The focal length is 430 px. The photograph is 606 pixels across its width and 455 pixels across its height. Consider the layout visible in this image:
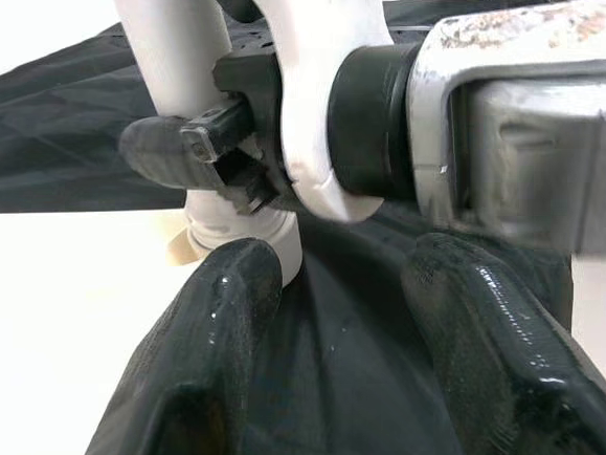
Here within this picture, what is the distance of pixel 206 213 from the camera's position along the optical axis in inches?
6.69

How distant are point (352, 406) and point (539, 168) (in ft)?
0.405

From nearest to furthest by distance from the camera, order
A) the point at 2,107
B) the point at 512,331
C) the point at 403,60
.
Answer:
1. the point at 512,331
2. the point at 403,60
3. the point at 2,107

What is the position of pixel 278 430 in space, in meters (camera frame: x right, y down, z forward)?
(-0.009, 0.079, 0.163)

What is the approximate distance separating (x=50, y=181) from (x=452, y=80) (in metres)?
0.288

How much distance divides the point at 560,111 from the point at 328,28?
5.7 centimetres

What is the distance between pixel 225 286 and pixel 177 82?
0.084 metres

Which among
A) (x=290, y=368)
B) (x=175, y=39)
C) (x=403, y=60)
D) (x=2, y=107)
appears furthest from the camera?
(x=2, y=107)

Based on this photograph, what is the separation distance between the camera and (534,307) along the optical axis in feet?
0.211

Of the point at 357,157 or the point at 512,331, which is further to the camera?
the point at 357,157

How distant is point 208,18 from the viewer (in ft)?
0.413

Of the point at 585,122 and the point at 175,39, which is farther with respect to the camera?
the point at 175,39

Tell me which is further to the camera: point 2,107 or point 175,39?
point 2,107

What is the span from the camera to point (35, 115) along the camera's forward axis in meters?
0.348

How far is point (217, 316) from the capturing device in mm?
66

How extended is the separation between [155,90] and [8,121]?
11.28 inches

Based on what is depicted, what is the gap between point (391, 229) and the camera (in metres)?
0.228

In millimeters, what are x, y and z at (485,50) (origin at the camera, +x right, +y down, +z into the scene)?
(36, -34, 82)

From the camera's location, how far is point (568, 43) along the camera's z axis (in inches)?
2.98

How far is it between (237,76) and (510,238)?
0.084m

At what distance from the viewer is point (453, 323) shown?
0.237 feet

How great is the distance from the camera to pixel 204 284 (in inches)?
2.88

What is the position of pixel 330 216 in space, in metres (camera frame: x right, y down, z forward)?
(0.007, -0.003, 0.114)
